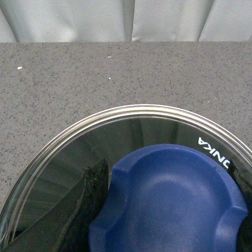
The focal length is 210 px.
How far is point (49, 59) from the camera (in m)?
0.331
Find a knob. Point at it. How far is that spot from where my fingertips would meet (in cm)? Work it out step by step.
Where the fingertips would meet: at (167, 167), depth: about 10.2 cm
Knob: at (169, 205), depth: about 8.3 cm
Forward = object depth - fingertip depth = 8.3 - 10.2 = -1.9 cm
Right of the fingertips: about -0.1 cm
Down from the fingertips: about 1.2 cm
Distance = sqrt(forward^2 + right^2 + down^2) = sqrt((-1.9)^2 + (-0.1)^2 + 1.2^2) = 2.2 cm
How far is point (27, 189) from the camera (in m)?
0.124
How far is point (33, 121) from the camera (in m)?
0.265
